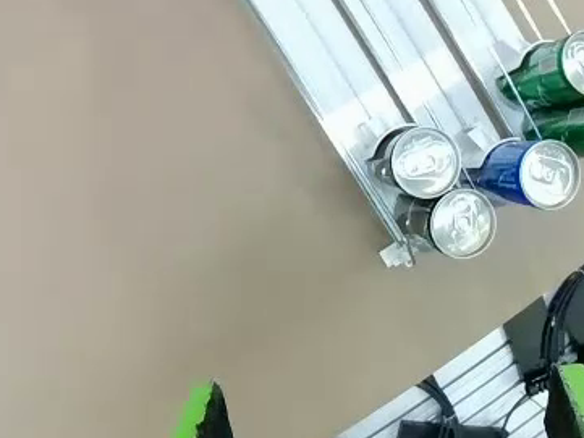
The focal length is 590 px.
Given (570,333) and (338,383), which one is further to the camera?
(570,333)

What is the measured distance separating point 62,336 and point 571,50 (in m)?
0.512

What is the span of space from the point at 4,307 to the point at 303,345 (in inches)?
11.69

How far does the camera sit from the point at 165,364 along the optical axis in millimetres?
539

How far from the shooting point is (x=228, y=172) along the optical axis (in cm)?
51.7

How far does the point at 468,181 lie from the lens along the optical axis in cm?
49.4

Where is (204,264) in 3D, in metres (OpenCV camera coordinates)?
(-0.080, 0.041, 0.527)

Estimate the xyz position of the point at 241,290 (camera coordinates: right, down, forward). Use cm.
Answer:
(-4.6, 6.5, 53.2)

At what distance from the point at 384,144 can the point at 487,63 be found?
149mm

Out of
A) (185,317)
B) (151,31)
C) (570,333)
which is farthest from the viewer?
(570,333)

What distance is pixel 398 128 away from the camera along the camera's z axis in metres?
0.459

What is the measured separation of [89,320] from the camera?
530mm

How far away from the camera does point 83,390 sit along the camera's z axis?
539mm

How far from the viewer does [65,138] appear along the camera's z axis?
0.507 m

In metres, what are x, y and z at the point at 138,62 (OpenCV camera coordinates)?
(-0.139, -0.140, 0.501)

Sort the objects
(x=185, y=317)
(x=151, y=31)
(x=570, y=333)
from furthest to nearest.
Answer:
(x=570, y=333), (x=185, y=317), (x=151, y=31)

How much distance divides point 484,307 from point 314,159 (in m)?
0.219

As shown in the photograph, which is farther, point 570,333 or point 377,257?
point 570,333

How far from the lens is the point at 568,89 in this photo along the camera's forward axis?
0.396 m

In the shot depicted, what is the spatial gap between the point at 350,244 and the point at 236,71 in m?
0.186

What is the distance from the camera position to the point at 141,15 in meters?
0.496

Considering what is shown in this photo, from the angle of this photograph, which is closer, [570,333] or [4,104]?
[4,104]

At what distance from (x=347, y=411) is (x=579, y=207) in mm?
309
